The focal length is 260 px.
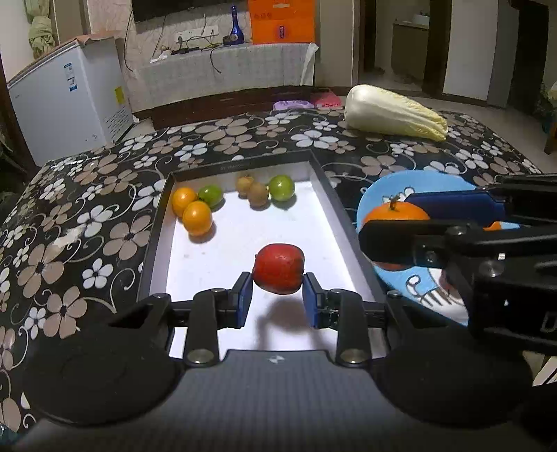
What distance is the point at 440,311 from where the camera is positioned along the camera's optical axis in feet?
0.590

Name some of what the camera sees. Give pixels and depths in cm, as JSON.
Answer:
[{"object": "red apple", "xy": [278, 267], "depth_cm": 14.6}, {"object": "shallow white tray", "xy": [240, 240], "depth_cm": 26.2}]

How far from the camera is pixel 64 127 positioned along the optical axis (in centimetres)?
128.7

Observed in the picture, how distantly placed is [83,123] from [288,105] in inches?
56.42

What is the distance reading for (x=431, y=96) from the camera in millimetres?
2217

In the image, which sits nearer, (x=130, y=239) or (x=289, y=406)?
(x=289, y=406)

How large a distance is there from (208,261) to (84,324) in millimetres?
151

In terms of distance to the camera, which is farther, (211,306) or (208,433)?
(211,306)

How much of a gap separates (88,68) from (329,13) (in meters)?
1.807

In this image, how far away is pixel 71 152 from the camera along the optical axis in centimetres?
142.6

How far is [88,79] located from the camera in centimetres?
115.6

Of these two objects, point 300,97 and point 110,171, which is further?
point 300,97

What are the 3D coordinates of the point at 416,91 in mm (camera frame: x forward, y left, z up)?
(2292, -1505, 1375)

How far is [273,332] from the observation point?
0.616ft

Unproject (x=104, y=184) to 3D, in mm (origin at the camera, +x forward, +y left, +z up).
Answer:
(371, 297, 58)

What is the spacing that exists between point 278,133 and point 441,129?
0.311 m

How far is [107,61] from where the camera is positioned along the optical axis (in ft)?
4.383

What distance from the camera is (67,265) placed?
243 mm
